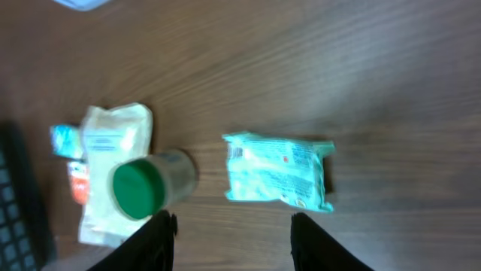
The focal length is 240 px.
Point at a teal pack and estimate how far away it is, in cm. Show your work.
Position in the image: (274, 165)
Edges: (227, 165), (323, 176)
Apparent span = √((323 - 227)² + (176 - 165)²) = 97 px
Physical span ≈ 10.5 cm
Distance = focal length × physical span / apparent span = 240 × 10.5 / 97 = 26.0 cm
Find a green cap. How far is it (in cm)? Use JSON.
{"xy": [137, 183], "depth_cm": 26.1}
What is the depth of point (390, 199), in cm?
23.4
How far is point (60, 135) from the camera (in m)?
0.410
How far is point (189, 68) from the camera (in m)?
0.311
